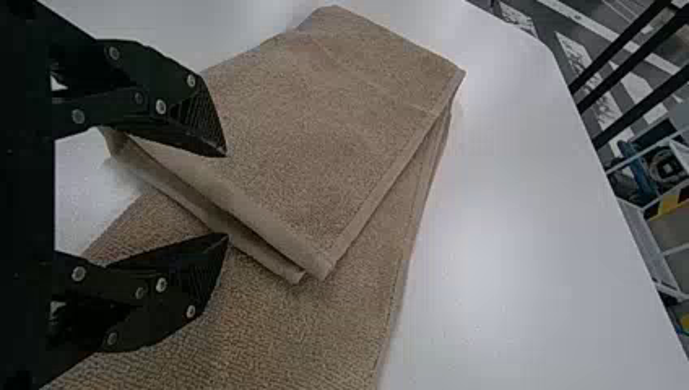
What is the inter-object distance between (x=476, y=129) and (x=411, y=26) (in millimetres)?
194

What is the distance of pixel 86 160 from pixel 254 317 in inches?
5.32

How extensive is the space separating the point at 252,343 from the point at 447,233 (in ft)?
0.558

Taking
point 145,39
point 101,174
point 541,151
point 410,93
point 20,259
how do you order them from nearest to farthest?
point 20,259, point 101,174, point 145,39, point 410,93, point 541,151

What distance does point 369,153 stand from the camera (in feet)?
0.895

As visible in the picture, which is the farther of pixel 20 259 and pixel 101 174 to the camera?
pixel 101 174

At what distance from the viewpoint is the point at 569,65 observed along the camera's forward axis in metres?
3.187

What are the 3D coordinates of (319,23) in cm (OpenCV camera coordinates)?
(-3.2, -17.6, 36.4)

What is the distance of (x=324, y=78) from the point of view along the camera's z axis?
31.1 centimetres

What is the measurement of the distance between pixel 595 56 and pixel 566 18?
30.94 inches

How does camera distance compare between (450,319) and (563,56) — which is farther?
(563,56)

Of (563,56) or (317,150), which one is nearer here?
(317,150)

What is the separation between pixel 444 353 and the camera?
0.718ft

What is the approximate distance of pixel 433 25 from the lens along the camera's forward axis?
0.518 metres

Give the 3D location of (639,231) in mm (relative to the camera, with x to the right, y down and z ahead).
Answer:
(1526, 201, 1842)

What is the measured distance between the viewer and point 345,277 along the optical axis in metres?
0.216

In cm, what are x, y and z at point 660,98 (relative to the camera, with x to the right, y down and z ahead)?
(148.9, -45.6, 167.7)

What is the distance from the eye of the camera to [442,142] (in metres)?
0.343

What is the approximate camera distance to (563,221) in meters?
0.350

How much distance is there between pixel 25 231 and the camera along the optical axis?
9.2 cm

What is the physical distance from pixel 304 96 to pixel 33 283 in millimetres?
226

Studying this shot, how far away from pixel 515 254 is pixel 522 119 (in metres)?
0.226

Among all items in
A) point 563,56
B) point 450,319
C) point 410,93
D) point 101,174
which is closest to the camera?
point 101,174
